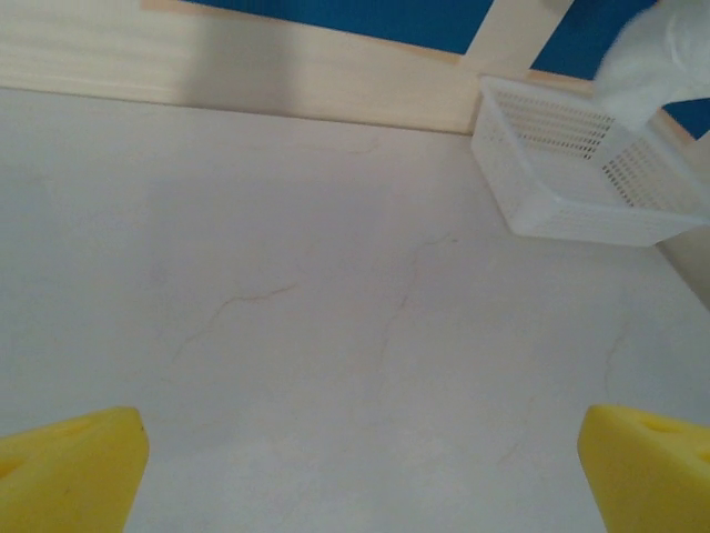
From the viewpoint of this photo, the surface at [490, 217] is 61.3 cm away.
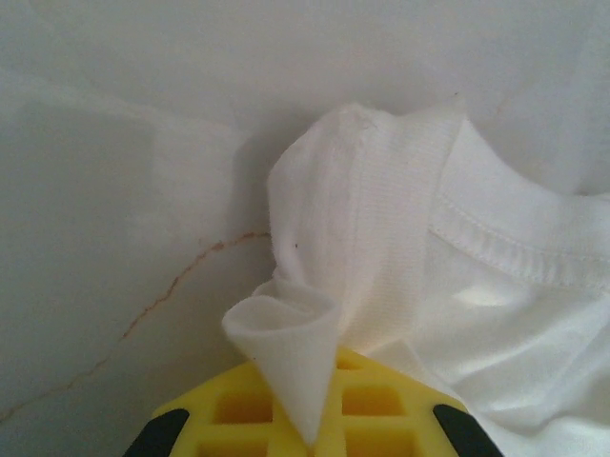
From the viewpoint of this photo, the surface at [405, 227] is 9.9 cm away.
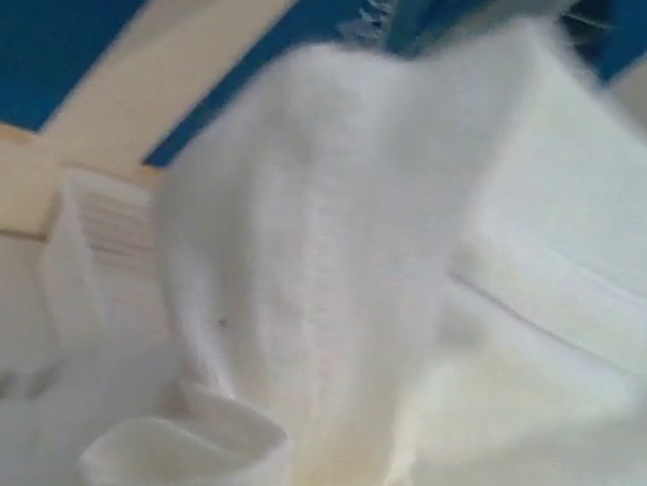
From the viewpoint of this photo, the surface at [534, 0] is 78.9 cm away.
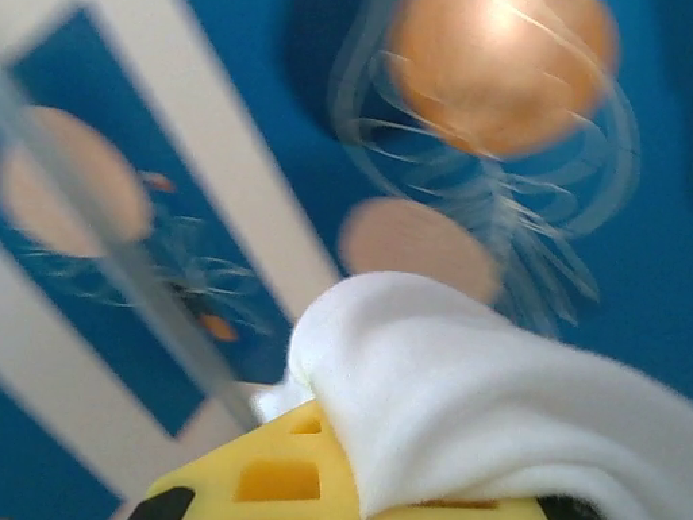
From the viewpoint of this photo, the surface at [185, 336] is 91.5 cm away.
